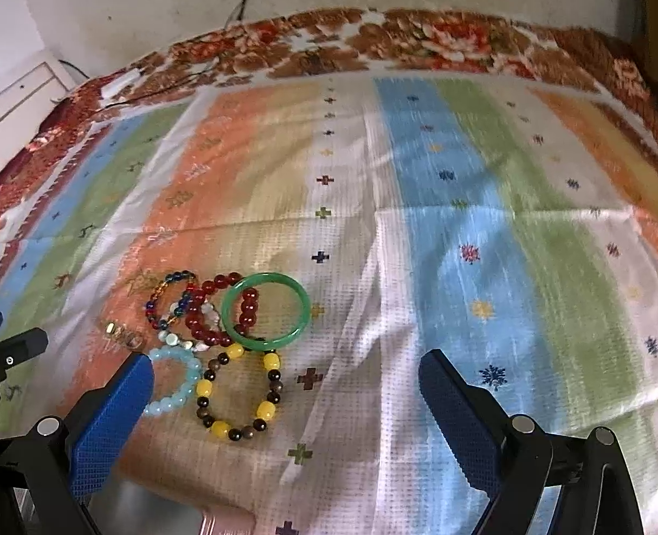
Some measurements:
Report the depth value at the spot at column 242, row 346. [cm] 25.5
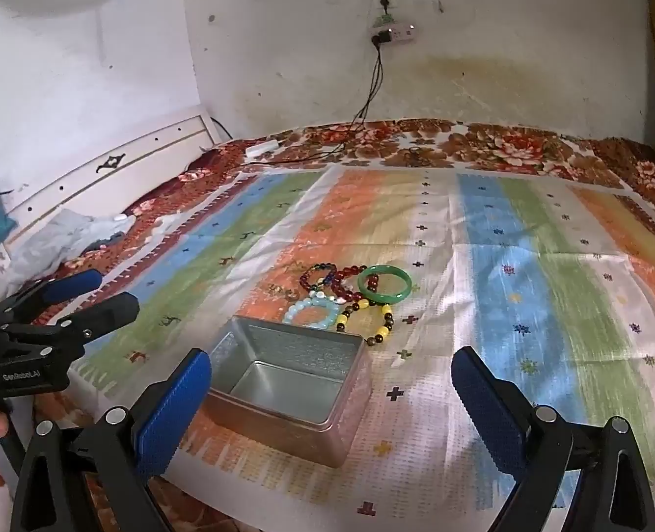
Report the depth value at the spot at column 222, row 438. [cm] 24.0
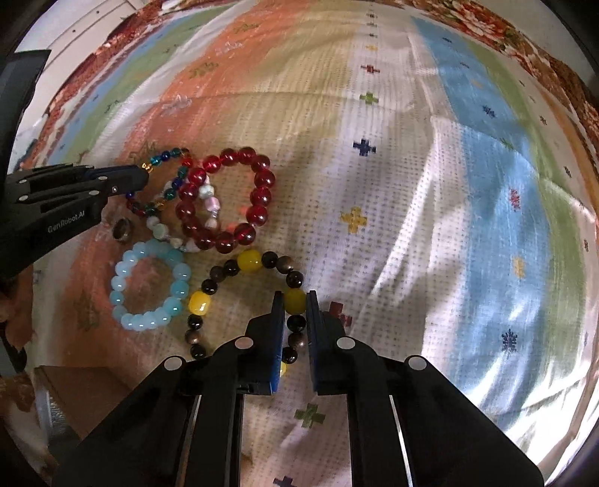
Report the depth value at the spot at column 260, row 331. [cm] 8.3
